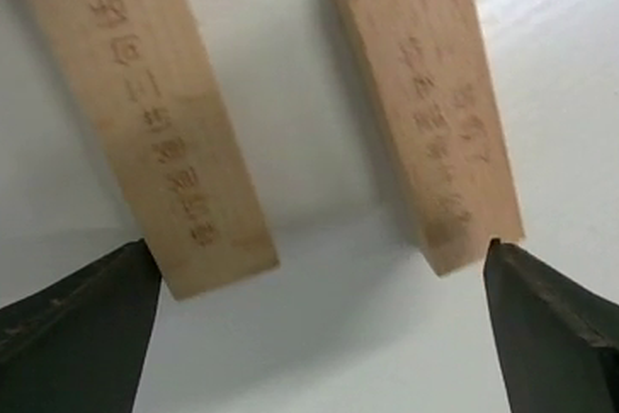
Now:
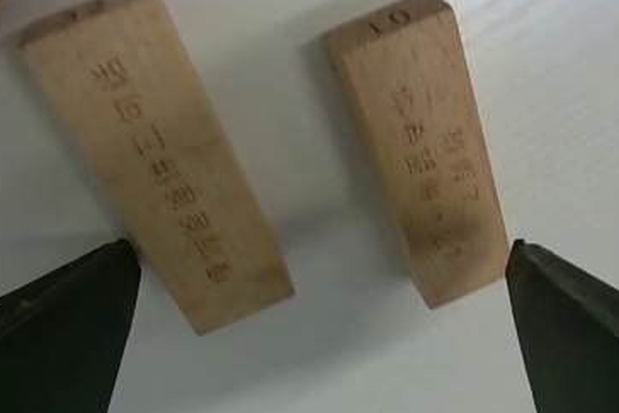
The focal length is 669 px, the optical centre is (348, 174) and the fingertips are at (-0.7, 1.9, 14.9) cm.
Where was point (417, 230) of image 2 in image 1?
[425, 191]
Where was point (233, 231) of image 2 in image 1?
[221, 192]
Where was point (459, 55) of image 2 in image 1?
[470, 7]
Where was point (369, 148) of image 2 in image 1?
[374, 101]
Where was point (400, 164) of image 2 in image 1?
[408, 119]
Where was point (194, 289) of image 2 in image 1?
[177, 251]
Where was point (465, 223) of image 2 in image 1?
[475, 186]
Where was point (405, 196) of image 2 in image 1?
[413, 154]
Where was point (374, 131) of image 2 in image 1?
[381, 83]
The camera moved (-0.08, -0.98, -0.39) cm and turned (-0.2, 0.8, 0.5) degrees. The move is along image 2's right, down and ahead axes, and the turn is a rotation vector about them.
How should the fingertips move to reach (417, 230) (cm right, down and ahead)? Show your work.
In image 1: (425, 191)
Lens distortion: small
Without the rotation = (425, 191) rotated by (0.2, -0.8, -0.5) degrees = (416, 188)
Shift in y = 188 - 230 = -42 px
Pixels from centre = 188 - 174 = 14 px
Depth = (focal length × move down - pixels from centre × move ahead) / shift = (669 × (-0.98) - 14 × (-0.39)) / (-42) = (-655.62 - (-5.46)) / (-42) = -650.16 / (-42) = 15.5 cm
Right of the camera = (x - centre x) × depth / focal length = (417 - 348) × 15.5 / 669 = 1.6 cm
Down from the camera = (y - centre y) × depth / focal length = (230 - 174) × 15.5 / 669 = 1.3 cm
Offset = (right, down, depth) - fingertips = (1.6, 1.3, 15.5) - (-0.7, 1.9, 14.9) = (2.3, -0.6, 0.6) cm
Between the fingers? maybe
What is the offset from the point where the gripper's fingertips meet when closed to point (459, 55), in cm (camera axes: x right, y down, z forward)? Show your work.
In image 1: (470, 7)
Lens distortion: small
Without the rotation = (470, 7) rotated by (0.2, -0.8, -0.5) degrees = (459, 4)
Shift in y = 4 - 55 = -51 px
Pixels from centre = 4 - 174 = -170 px
Depth = (focal length × move down - pixels from centre × move ahead) / shift = (669 × (-0.98) - (-170) × (-0.39)) / (-51) = (-655.62 - 66.3) / (-51) = -721.92 / (-51) = 14.2 cm
Right of the camera = (x - centre x) × depth / focal length = (459 - 348) × 14.2 / 669 = 2.4 cm
Down from the camera = (y - centre y) × depth / focal length = (55 - 174) × 14.2 / 669 = -2.5 cm
Offset = (right, down, depth) - fingertips = (2.4, -2.5, 14.2) - (-0.7, 1.9, 14.9) = (3.1, -4.4, -0.7) cm
Between the fingers? no
